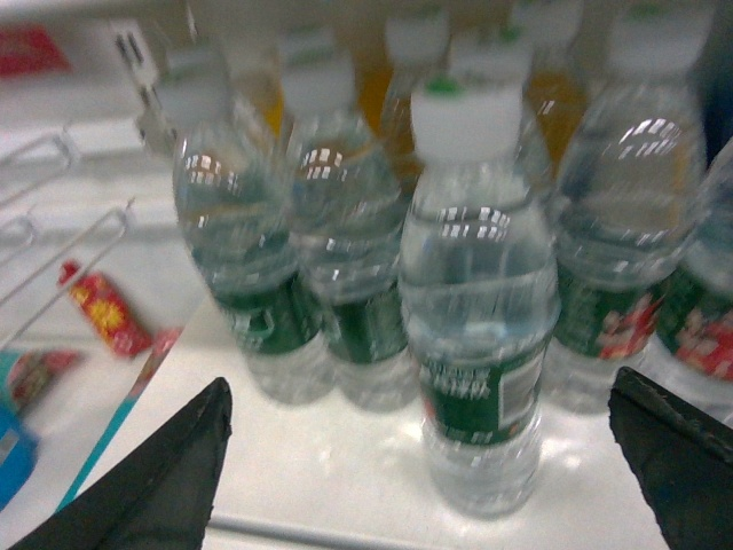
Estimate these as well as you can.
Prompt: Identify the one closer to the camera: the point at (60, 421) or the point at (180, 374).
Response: point at (180, 374)

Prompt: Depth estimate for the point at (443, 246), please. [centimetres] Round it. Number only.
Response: 15

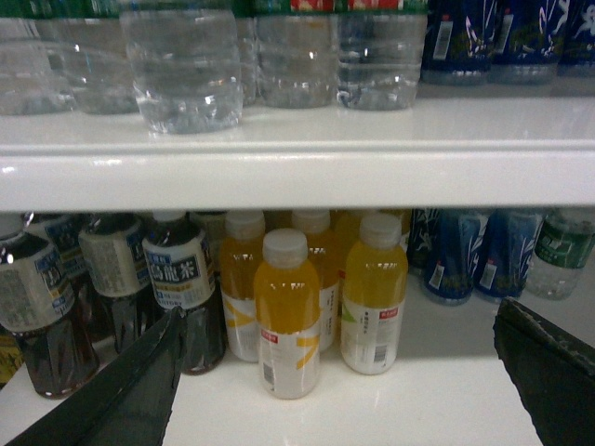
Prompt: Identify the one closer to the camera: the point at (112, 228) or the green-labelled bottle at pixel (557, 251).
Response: point at (112, 228)

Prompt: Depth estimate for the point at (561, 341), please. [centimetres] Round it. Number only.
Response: 8

